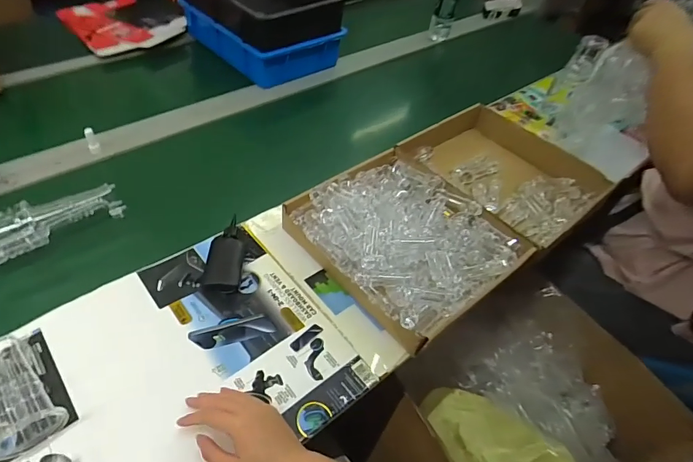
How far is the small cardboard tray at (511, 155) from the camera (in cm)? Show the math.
Edge pixels: (397, 148), (612, 187)
Real size ≈ 43.1 cm
Apparent size = √((612 - 397)² + (187 - 148)²) = 219 px
Focal length ≈ 410 px
Depth = focal length · real size / apparent size = 410 · 43.1 / 219 = 80.7 cm
